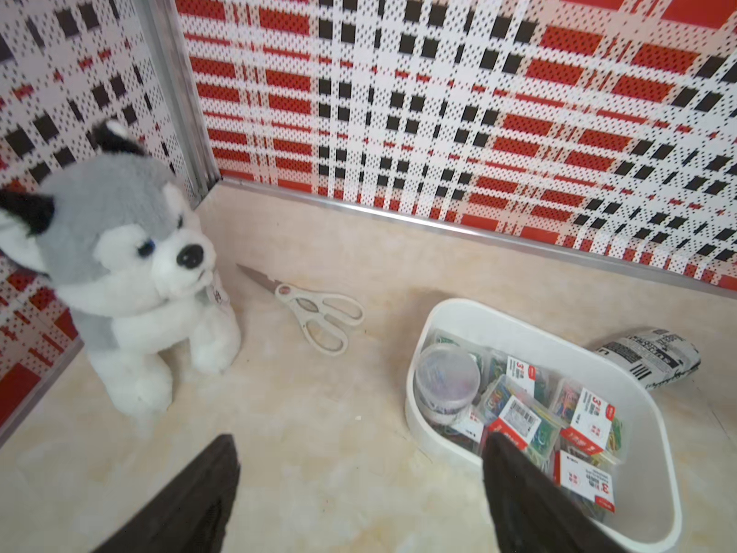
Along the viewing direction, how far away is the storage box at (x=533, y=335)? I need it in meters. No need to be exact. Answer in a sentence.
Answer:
That's 0.38 meters.
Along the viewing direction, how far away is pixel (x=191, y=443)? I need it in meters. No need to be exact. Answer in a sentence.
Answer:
That's 0.30 meters.
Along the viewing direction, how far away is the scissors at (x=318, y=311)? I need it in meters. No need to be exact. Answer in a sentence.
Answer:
That's 0.41 meters.
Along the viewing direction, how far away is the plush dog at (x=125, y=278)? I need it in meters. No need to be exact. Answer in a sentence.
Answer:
That's 0.21 meters.
